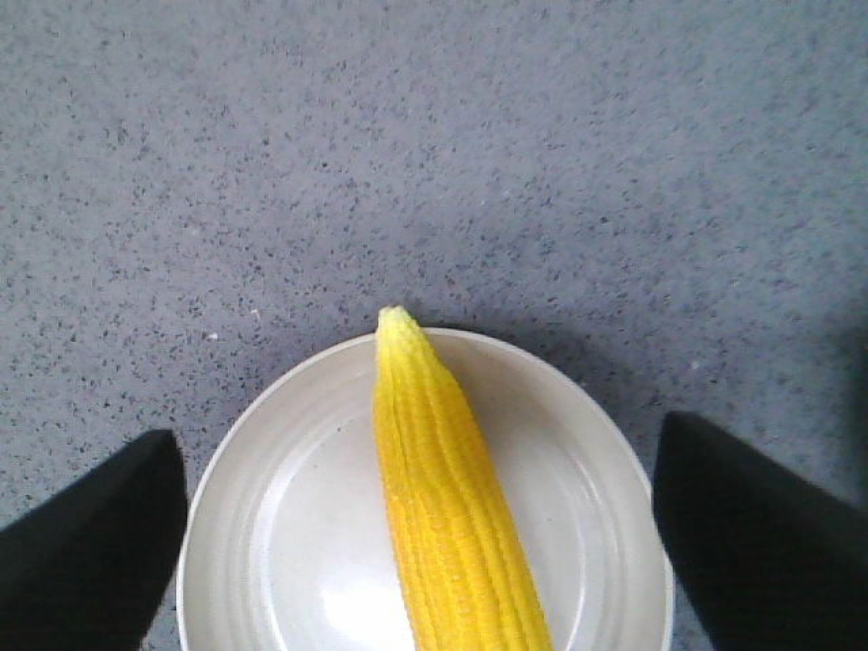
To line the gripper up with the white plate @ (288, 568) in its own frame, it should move 2 in to the left and 6 in down.
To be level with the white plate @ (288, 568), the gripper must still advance 5 in.
